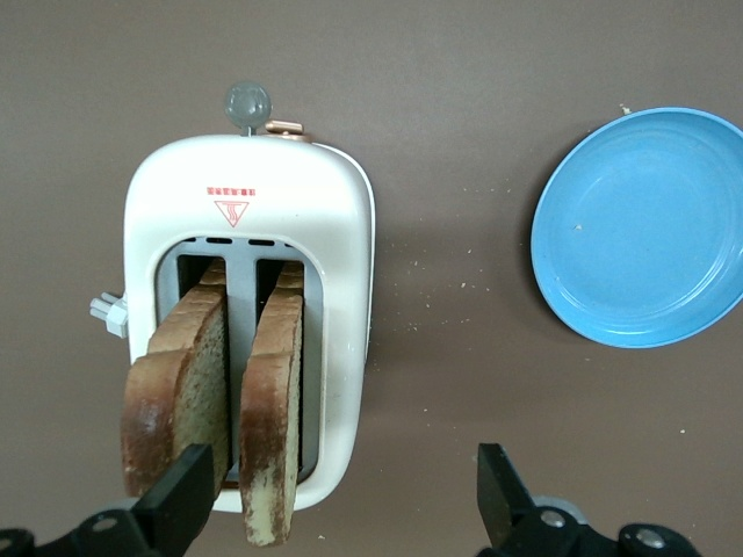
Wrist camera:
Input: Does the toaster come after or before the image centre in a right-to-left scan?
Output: after
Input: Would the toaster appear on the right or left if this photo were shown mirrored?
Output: right
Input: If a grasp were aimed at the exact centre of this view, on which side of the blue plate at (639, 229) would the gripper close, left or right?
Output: left
